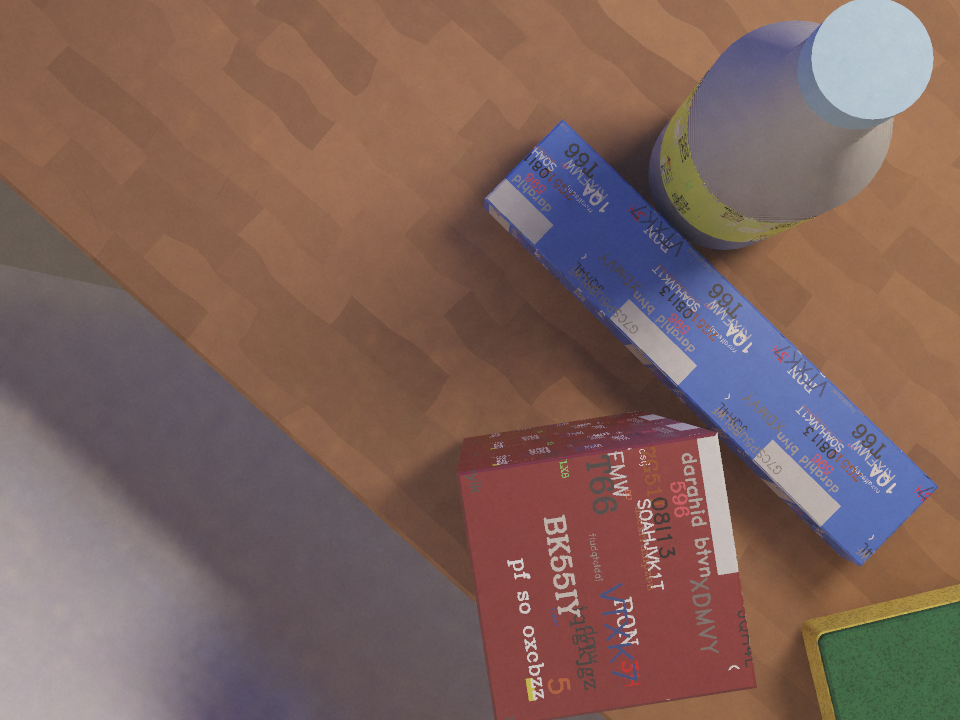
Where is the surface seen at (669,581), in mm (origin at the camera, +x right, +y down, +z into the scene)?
(51, 59, 414)

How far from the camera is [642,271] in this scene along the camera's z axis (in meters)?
0.577

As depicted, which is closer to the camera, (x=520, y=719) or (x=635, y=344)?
(x=520, y=719)

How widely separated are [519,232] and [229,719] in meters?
0.209

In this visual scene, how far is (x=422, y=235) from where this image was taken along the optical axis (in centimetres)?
61.2

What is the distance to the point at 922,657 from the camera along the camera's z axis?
1.888 ft

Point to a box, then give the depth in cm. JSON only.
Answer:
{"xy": [603, 566], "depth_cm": 41.4}

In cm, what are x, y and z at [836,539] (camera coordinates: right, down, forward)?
(13.3, 6.7, 57.7)

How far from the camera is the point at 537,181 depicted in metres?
0.577

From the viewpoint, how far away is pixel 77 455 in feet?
2.400

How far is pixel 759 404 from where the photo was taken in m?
0.577

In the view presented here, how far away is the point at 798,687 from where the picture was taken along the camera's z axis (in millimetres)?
612

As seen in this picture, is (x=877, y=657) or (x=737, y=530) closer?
(x=877, y=657)

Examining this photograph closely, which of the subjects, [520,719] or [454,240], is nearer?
[520,719]

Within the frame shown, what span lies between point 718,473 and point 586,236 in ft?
0.597

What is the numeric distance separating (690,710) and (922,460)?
0.135 m

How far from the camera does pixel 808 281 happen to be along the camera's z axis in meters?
0.612

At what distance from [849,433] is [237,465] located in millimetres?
552
